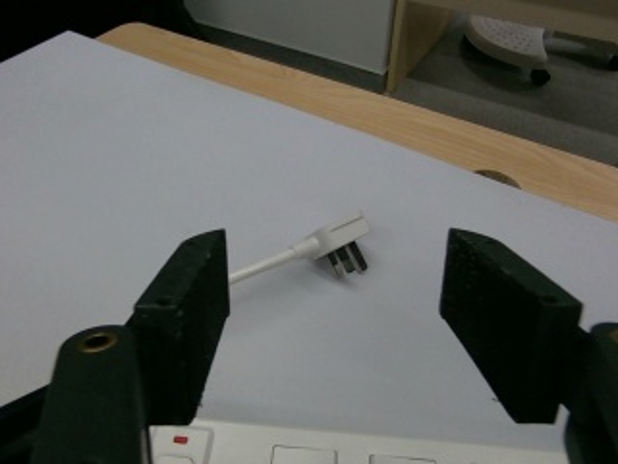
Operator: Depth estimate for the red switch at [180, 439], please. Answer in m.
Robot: 0.193
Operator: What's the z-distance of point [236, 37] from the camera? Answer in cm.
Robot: 155.7
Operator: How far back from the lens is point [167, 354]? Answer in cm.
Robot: 7.0
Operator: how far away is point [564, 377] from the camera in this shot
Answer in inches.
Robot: 2.9
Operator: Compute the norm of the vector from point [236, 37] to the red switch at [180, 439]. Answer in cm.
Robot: 160.6
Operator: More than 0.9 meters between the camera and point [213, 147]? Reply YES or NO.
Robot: NO
